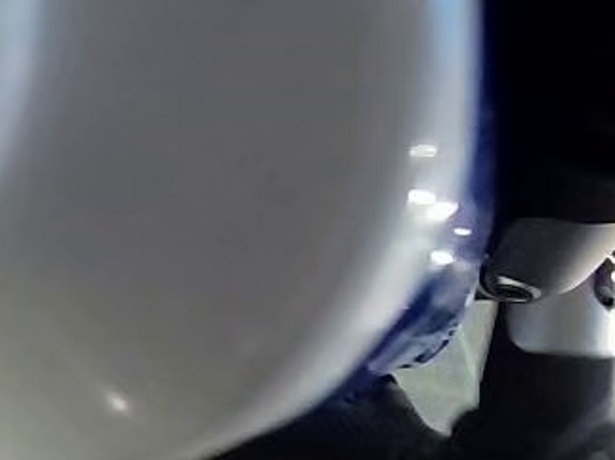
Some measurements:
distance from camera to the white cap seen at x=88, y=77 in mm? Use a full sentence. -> The distance between the lens and the white cap seen at x=88, y=77 is 50 mm.
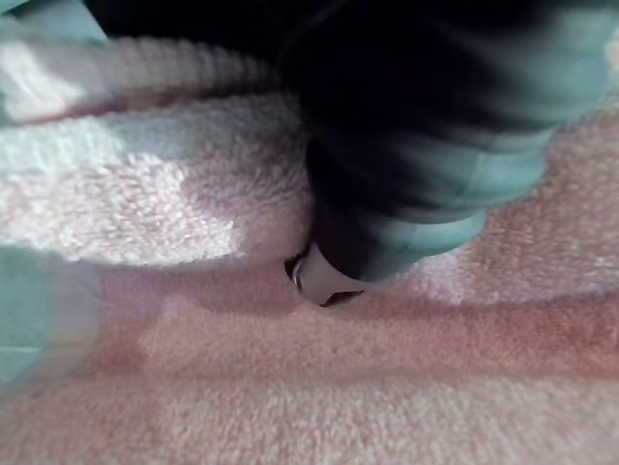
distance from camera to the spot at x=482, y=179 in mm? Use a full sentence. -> The distance between the lens and the spot at x=482, y=179 is 67 mm.
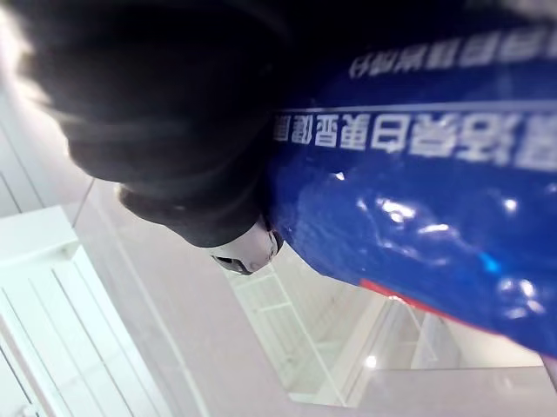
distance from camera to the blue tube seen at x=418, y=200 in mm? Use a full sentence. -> The distance between the lens and the blue tube seen at x=418, y=200 is 53 mm.
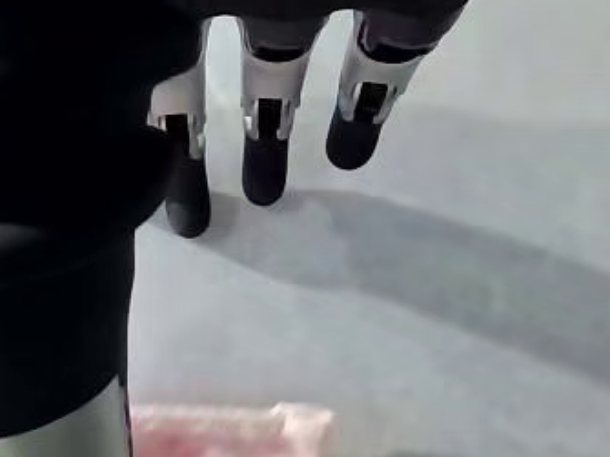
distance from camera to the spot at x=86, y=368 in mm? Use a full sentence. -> The distance between the lens and the spot at x=86, y=368 is 55 mm.
